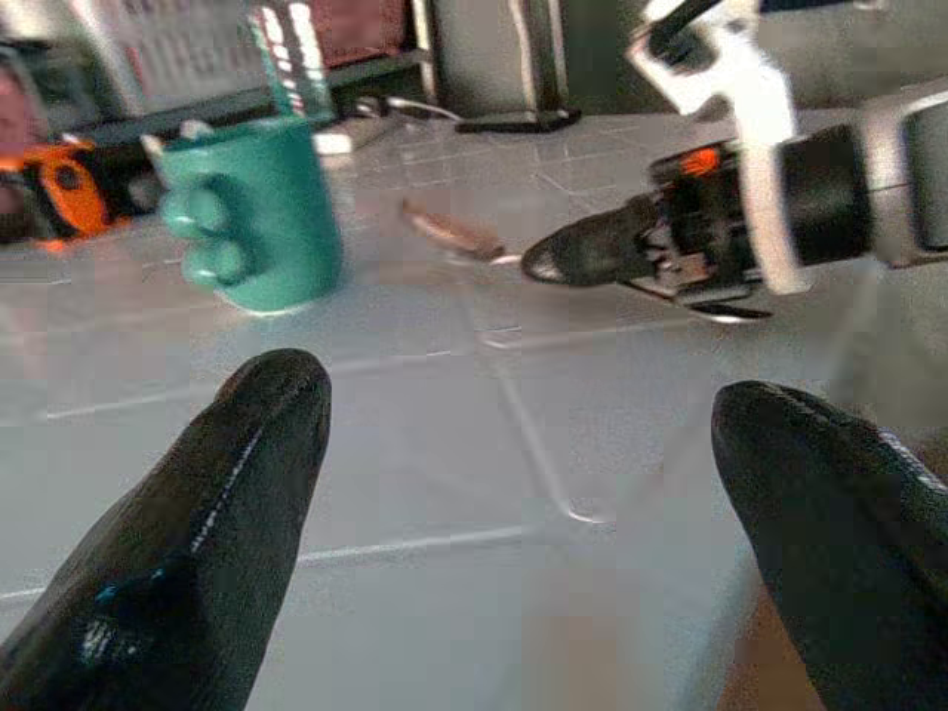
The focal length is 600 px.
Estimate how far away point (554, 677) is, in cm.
13.4
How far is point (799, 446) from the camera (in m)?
0.078
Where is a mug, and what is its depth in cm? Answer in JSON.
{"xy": [248, 199], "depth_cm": 29.0}
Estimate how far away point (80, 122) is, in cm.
67.0
